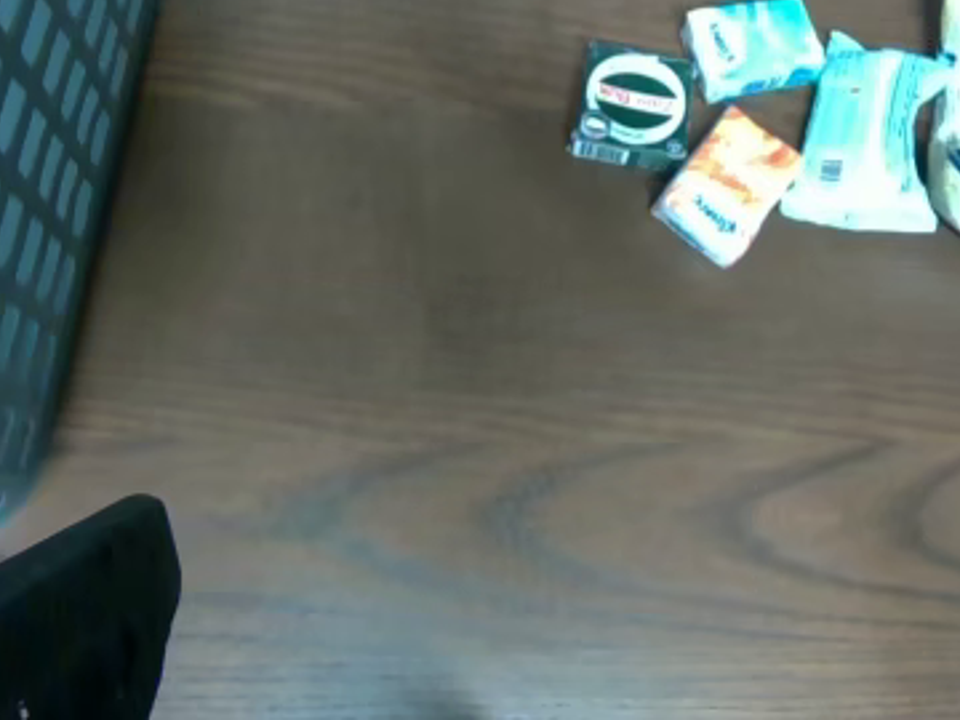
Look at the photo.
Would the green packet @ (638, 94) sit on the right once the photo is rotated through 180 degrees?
no
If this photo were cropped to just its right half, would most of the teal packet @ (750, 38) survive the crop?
yes
